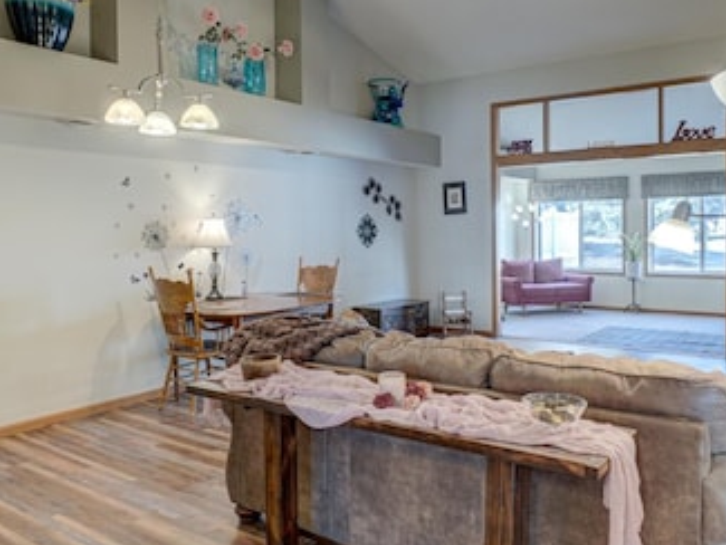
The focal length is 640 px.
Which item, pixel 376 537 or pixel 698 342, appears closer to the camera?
pixel 376 537

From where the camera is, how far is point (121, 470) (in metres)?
3.88

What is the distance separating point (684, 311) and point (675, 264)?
772 millimetres

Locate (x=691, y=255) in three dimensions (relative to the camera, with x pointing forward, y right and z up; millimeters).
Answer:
(9771, 5284, 271)

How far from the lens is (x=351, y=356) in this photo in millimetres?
2675

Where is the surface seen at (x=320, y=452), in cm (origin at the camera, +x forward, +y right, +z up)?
(263, -16, -71)

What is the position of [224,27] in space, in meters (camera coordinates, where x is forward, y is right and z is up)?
(5.65, -1.18, 2.15)

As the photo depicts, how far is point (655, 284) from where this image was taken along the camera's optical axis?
10026 mm

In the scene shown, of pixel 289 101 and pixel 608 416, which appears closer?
pixel 608 416

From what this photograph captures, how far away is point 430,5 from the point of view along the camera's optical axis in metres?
6.08

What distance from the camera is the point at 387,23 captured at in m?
6.61

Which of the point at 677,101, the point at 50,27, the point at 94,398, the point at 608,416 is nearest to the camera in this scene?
the point at 608,416

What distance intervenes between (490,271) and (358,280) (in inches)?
61.4

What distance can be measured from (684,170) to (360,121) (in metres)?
5.80

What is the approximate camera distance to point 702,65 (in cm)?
578

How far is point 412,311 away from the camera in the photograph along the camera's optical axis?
740 cm

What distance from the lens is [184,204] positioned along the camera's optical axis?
5.63m

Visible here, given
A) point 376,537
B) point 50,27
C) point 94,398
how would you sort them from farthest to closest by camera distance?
1. point 94,398
2. point 50,27
3. point 376,537

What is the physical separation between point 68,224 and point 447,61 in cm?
436

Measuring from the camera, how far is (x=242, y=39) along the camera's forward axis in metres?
5.66

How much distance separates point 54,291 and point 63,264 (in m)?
0.20

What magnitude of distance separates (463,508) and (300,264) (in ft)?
15.3
